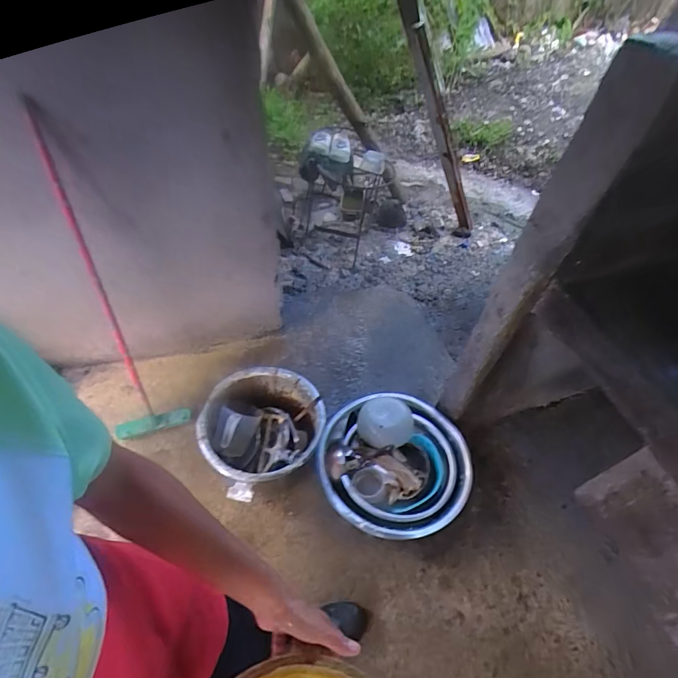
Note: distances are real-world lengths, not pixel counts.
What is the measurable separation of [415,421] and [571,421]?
21.44 inches

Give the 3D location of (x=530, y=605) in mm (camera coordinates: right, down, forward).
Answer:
(524, 727, 1102)

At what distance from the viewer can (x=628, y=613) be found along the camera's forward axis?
1051 mm

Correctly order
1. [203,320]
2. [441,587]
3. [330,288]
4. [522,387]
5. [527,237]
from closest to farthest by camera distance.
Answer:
[527,237] → [441,587] → [522,387] → [203,320] → [330,288]

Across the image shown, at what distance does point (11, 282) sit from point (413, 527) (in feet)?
4.510

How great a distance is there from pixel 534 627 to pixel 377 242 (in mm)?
1839

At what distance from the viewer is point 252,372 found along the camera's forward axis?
1.250 meters

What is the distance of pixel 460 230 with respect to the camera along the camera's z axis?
239.6 centimetres

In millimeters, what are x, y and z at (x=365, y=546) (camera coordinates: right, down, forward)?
(78, 618, 1203)

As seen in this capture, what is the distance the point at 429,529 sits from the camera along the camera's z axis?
1.099 m

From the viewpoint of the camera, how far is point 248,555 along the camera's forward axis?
441 millimetres

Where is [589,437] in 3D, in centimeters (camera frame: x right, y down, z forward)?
(82.0, 32.0, 131.8)

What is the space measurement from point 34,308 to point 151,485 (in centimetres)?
113.6

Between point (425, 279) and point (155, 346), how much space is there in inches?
52.02

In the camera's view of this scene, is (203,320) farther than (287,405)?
Yes

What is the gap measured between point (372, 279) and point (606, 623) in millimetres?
1577

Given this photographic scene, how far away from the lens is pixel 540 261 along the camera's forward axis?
87.4 cm

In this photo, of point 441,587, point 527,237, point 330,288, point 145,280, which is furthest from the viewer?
point 330,288

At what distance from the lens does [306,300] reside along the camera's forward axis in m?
1.916

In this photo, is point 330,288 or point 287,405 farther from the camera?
point 330,288

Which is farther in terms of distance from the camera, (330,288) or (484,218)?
(484,218)

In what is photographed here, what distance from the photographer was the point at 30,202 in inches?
42.39

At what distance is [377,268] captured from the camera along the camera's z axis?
2153 millimetres
